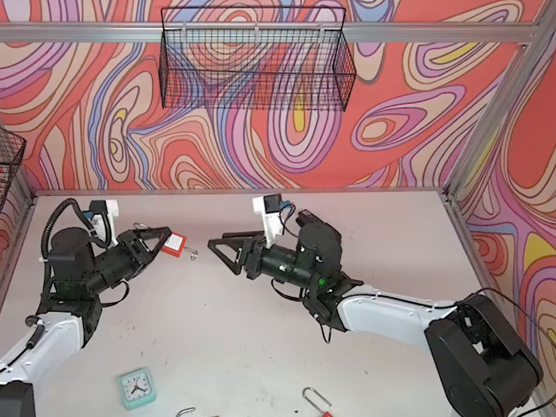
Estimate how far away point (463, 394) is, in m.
0.506
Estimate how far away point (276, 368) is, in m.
0.915
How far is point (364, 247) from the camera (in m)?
1.117
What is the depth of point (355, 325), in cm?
67.1
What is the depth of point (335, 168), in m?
1.240
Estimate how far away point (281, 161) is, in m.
1.221
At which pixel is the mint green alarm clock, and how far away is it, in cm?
(138, 391), 85.6 cm
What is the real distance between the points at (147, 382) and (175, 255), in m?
0.259
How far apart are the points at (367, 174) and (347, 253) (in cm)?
28.3
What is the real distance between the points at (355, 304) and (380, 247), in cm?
52.1
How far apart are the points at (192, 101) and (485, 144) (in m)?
0.760
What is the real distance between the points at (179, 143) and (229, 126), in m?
0.138
